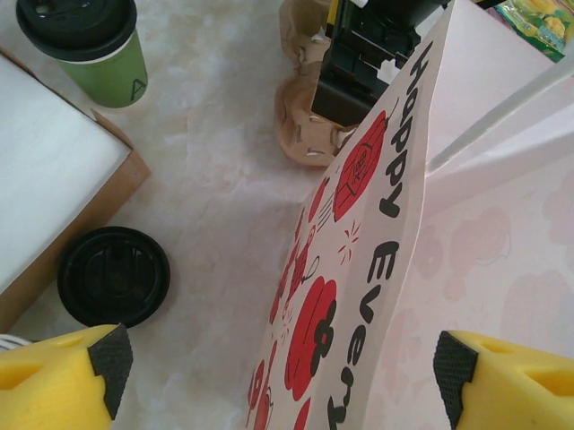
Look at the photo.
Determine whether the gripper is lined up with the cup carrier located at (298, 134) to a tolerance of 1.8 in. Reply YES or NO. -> YES.
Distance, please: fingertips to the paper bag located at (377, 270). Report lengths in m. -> Roughly 0.040 m.
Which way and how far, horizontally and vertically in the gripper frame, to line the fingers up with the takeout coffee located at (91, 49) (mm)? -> Move the gripper 151 mm left and 71 mm up.
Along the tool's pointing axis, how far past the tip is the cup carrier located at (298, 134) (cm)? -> 32.3 cm forward.
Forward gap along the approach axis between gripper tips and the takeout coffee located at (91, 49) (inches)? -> It's 9.2 in.
